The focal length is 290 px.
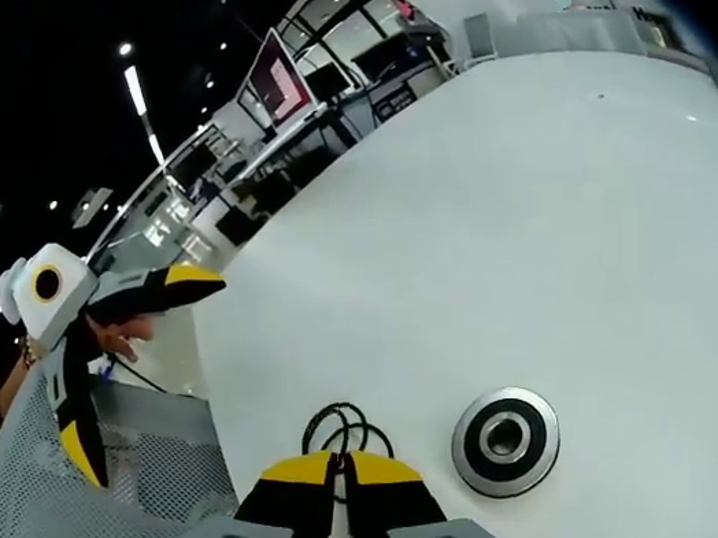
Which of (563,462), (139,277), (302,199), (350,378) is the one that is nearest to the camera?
(563,462)

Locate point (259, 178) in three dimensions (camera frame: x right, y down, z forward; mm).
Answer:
(-1112, -1063, 3072)

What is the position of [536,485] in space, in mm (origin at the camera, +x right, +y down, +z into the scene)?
(67, 75, 68)

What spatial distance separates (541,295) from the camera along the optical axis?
13.4 centimetres

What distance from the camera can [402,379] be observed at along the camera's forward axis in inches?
5.73

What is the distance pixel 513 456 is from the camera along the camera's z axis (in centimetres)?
7.4

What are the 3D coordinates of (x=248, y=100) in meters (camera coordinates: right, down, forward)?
(-1.718, -2.827, 3.915)

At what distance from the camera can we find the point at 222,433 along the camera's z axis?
0.18 metres

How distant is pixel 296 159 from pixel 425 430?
2701 millimetres

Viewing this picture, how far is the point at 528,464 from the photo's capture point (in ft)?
0.23

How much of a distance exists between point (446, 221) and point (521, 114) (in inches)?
9.69

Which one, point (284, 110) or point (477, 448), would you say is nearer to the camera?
point (477, 448)

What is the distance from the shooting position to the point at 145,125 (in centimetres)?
262.9

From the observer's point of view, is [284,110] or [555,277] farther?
[284,110]

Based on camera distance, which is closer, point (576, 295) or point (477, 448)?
point (477, 448)

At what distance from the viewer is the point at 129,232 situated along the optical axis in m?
3.52

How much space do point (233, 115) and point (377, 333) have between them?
16.433ft

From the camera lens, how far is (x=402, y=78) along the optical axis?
1712 millimetres

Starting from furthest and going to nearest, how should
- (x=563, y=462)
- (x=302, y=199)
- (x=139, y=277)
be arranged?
(x=302, y=199) → (x=139, y=277) → (x=563, y=462)

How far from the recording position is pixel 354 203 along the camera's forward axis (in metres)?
0.36

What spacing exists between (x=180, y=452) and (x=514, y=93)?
659 millimetres

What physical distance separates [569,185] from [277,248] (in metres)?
0.35

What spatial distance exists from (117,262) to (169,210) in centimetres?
122.9
